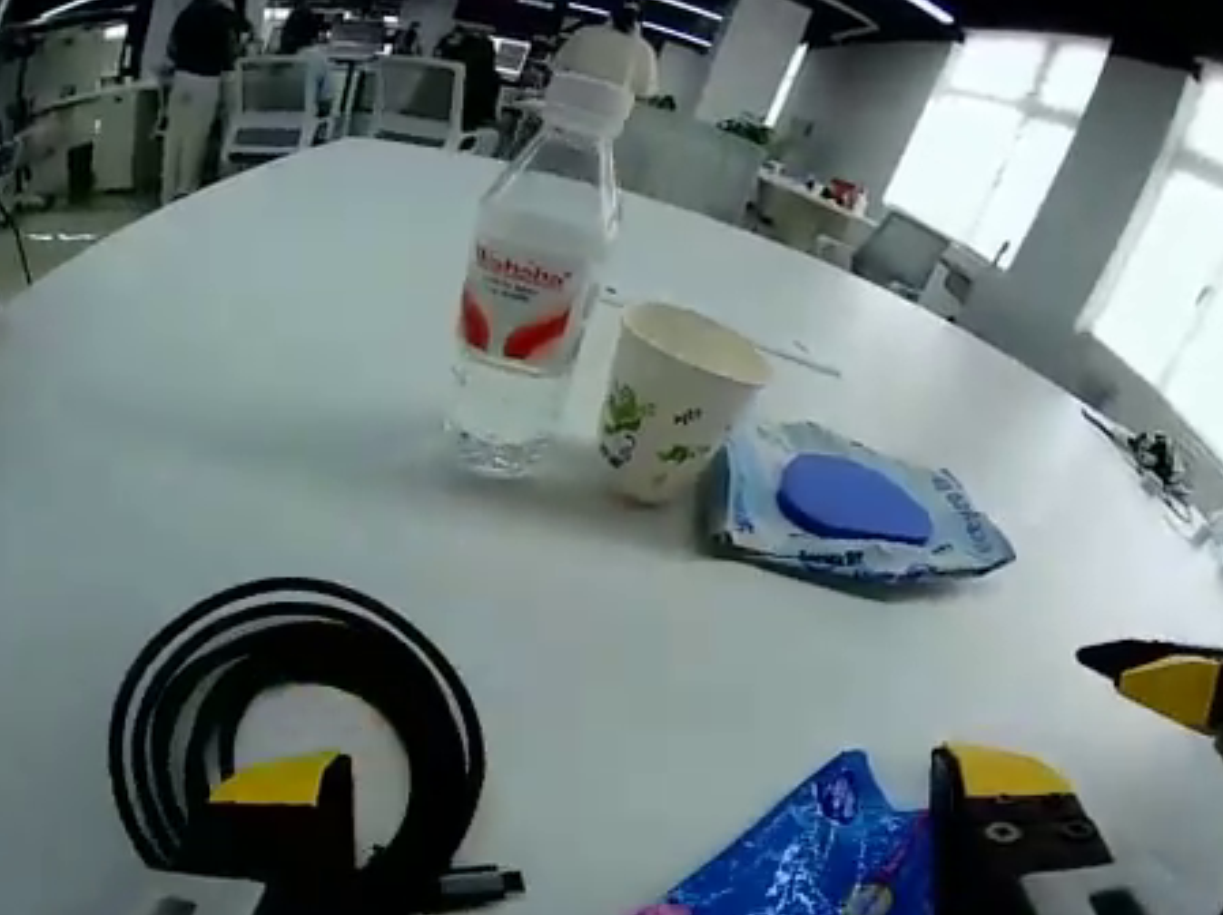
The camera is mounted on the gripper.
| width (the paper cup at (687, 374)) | 5.8 cm |
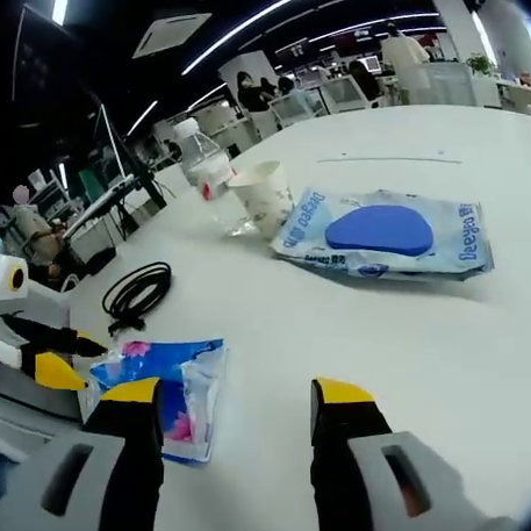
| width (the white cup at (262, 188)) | 5.4 cm |
